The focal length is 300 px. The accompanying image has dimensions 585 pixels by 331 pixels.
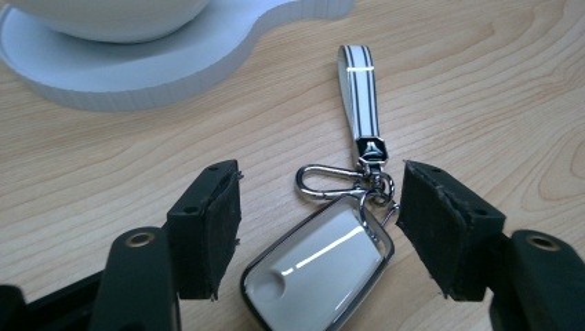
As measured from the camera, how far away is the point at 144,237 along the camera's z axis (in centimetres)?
6.8

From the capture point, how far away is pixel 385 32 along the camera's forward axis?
0.773ft

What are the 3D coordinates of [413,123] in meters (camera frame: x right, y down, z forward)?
(0.075, -0.026, 0.185)

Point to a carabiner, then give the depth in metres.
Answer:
(330, 181), 0.160 metres

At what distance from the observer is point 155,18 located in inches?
6.37

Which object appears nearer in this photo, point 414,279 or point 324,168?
point 414,279

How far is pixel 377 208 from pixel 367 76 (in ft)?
0.259

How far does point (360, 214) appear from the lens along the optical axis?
0.139 metres

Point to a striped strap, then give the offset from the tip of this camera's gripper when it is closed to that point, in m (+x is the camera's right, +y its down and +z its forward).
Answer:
[360,88], offset (0.030, -0.052, 0.060)

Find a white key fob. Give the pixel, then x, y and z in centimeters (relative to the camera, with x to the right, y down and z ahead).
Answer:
(318, 265), at (1.1, 4.2, 12.5)

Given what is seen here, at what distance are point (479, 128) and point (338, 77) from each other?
0.095 meters

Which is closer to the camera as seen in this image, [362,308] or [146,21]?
[362,308]

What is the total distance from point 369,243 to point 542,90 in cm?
18.3

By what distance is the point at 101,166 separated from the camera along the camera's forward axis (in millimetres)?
157

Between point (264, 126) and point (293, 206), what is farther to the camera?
point (264, 126)

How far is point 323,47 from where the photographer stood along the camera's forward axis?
22.1cm

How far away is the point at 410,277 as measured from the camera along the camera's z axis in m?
0.134

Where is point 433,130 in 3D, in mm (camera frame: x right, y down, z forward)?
(86, -22, 183)

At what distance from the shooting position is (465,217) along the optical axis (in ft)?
0.231

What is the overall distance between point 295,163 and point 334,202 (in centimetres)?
3.3
